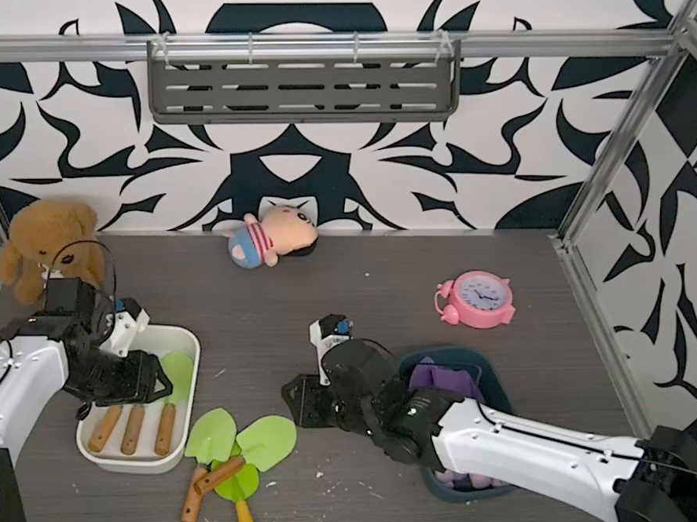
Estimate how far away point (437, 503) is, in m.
0.89
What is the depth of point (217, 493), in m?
0.88
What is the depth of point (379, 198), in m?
1.21
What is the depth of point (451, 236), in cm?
123.7
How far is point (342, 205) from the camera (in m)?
1.23
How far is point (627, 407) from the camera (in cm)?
101.2
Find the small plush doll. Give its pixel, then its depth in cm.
(285, 230), 113.4 cm
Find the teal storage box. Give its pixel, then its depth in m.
(493, 390), 0.958 m
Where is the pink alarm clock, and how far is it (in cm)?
(476, 297), 109.7 cm
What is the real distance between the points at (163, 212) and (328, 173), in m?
0.35
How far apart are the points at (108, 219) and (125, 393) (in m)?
0.56
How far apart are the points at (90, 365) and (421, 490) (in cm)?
54.0
